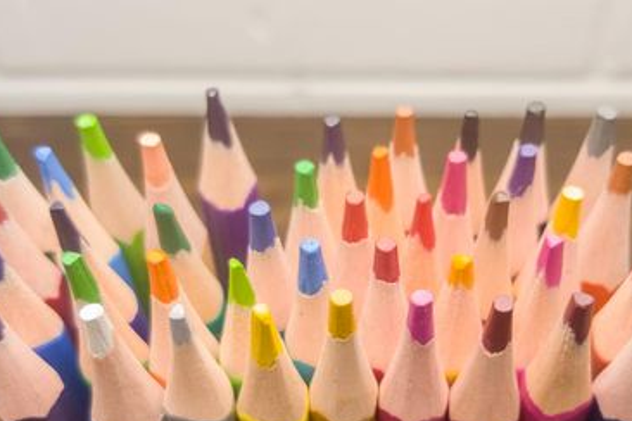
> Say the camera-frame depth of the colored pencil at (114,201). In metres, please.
Around 0.217m
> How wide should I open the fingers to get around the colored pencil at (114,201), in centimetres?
Around 0.6cm
